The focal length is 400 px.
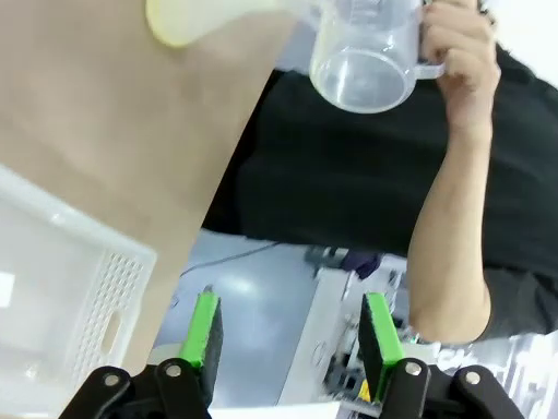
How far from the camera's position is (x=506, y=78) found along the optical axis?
579 millimetres

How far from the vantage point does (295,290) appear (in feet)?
9.864

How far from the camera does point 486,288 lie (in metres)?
0.448

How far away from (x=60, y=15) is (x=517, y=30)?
3942mm

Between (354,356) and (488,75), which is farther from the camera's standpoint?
(354,356)

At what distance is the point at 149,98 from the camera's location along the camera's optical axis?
472 millimetres

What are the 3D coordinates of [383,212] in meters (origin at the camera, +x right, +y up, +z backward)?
(0.158, -0.004, -0.582)

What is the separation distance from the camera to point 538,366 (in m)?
2.602

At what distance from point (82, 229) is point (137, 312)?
11.3 centimetres

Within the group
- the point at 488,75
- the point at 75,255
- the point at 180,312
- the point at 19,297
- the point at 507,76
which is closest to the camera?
the point at 488,75

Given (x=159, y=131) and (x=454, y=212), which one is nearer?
(x=454, y=212)

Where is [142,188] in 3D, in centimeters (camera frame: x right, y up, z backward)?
(-17.7, 2.8, -49.1)

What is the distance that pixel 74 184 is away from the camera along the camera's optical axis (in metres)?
0.402

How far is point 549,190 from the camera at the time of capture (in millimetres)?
495

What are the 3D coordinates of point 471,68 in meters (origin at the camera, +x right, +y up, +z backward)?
(0.155, 0.115, -0.280)

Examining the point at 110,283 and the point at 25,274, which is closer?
the point at 25,274

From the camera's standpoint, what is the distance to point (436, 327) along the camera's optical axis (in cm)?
42.9

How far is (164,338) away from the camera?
5.893ft

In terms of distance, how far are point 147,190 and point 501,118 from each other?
21.11 inches

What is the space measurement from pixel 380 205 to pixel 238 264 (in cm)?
177.0

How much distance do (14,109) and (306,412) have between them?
47.89 inches

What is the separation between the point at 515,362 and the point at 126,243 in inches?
133.33

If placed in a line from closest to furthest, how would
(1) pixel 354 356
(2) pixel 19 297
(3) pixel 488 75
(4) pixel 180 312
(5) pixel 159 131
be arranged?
(3) pixel 488 75, (2) pixel 19 297, (5) pixel 159 131, (4) pixel 180 312, (1) pixel 354 356
